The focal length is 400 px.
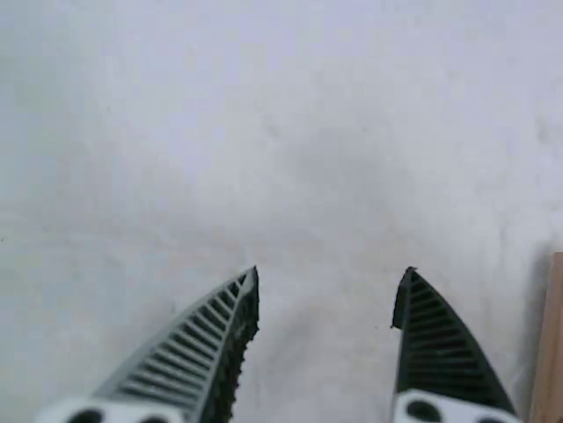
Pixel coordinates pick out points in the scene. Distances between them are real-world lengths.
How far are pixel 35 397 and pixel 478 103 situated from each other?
0.680ft

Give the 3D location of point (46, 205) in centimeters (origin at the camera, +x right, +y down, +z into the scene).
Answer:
(-9.1, -0.3, 15.5)

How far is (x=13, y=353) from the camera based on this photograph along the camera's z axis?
0.148 meters

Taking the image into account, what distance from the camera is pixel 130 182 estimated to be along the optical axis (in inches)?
6.19

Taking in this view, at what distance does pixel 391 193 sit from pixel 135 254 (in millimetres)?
103

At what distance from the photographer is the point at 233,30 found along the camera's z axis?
16.6cm

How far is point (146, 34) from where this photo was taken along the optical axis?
165 mm

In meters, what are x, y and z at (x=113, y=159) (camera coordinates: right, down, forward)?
(-0.066, -0.021, 0.158)

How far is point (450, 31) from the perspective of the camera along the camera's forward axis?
0.555 ft

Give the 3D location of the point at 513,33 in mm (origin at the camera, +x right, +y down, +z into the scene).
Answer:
(99, -76, 170)

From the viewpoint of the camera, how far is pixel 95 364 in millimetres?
149

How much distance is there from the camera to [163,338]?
0.090 m

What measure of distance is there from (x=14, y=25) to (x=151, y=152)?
0.080 m

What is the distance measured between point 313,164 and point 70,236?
9.9 centimetres

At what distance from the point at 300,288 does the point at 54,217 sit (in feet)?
0.326

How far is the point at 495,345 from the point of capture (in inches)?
6.05

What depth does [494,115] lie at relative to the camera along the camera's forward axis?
165 millimetres

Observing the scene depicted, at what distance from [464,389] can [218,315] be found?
0.057 metres
